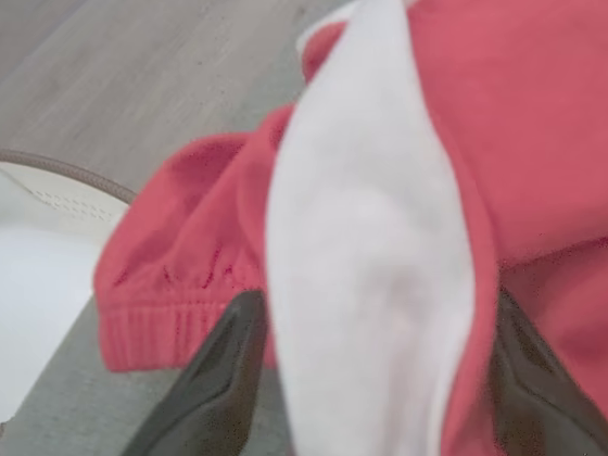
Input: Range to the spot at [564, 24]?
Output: around 9.9 centimeters
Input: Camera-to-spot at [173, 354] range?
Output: around 12.2 centimeters
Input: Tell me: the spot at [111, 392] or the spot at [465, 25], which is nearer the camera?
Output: the spot at [465, 25]
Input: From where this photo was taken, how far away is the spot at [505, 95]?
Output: around 9.7 centimeters
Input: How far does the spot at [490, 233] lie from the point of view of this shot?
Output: around 8.3 centimeters
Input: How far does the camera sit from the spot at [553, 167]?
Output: around 8.7 centimeters
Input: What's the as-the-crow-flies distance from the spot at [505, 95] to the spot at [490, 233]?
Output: around 3.0 centimeters
